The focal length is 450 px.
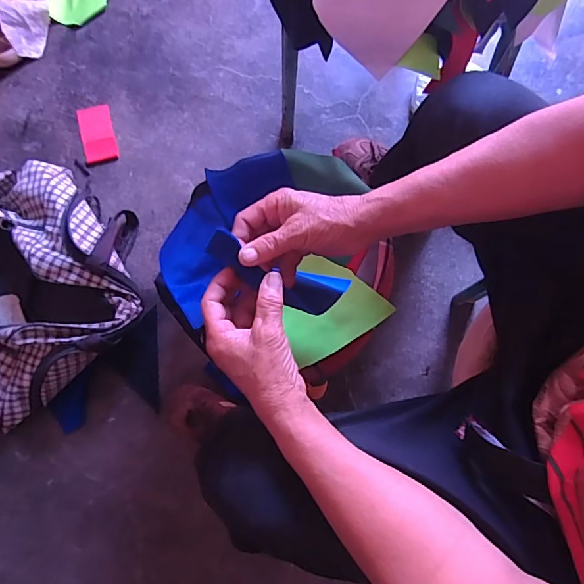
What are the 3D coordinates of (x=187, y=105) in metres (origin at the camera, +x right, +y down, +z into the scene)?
(-0.215, -0.383, 0.917)

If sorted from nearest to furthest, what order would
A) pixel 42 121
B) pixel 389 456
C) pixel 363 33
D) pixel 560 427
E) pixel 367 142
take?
1. pixel 560 427
2. pixel 389 456
3. pixel 363 33
4. pixel 367 142
5. pixel 42 121

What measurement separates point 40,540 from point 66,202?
0.574 m

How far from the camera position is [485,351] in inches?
19.50

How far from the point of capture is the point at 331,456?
328 millimetres

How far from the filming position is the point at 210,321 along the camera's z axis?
0.378 m

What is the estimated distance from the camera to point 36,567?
0.751 metres

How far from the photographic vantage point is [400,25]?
1.411 feet

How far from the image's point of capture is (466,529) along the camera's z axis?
31.6 centimetres

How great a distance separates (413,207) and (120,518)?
28.06 inches

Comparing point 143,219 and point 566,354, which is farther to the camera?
point 143,219

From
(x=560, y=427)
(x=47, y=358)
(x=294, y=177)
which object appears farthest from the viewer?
(x=47, y=358)

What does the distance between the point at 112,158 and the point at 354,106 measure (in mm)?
493

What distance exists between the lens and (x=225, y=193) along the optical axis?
1.824 ft

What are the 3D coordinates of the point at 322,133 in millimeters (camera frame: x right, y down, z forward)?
(61, -318, 893)

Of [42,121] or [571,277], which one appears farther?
[42,121]

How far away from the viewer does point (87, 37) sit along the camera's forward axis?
3.141 ft

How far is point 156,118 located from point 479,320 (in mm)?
745

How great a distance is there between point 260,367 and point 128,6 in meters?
0.971

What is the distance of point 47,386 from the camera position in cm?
74.8

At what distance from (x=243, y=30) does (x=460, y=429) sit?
90.6 cm

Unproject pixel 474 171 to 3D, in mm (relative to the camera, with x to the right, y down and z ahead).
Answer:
(145, -96, 355)

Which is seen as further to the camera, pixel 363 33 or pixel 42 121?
pixel 42 121
